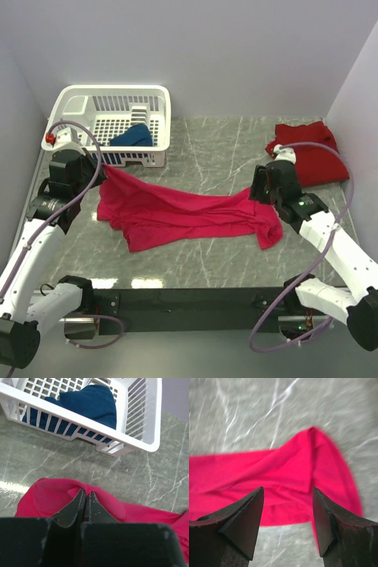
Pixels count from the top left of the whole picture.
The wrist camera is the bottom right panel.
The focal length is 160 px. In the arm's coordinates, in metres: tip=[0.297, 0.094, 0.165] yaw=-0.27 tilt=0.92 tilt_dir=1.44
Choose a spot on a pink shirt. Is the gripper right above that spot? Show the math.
Pink shirt: pixel (242, 480)
Where the gripper would land: (305, 484)
Offset right in the picture ≈ -0.119 m
Offset up in the picture ≈ 0.007 m
Picture right, in the arm's axes = (cos(yaw), sin(yaw)) = (cos(-0.27), sin(-0.27)) = (0.964, -0.267)
Picture up, in the arm's axes = (-sin(yaw), cos(yaw)) = (0.267, 0.964)
Move = offset right × picture right + offset up × picture up = -0.119 × (0.964, -0.267) + 0.007 × (0.267, 0.964) = (-0.113, 0.039) m
New position = tip + move = (0.297, 0.094) + (-0.113, 0.039) = (0.184, 0.133) m
Distance to move = √((-0.113)² + 0.039²) = 0.120 m
Lined up (within 0.02 m)? 0.120 ≥ 0.02, so no
